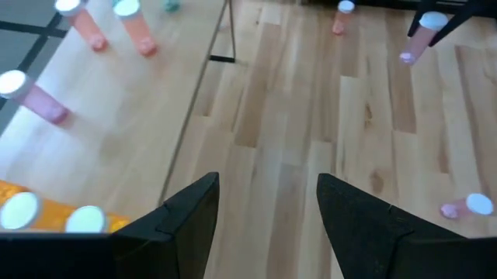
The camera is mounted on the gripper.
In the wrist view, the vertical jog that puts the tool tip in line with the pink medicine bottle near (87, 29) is 3.2 inches up.
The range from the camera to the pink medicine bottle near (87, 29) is 11.8 inches.
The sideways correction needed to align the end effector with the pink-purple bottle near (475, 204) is 10.9 inches right.
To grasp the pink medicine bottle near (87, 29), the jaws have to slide left.
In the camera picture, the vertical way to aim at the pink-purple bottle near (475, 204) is down.
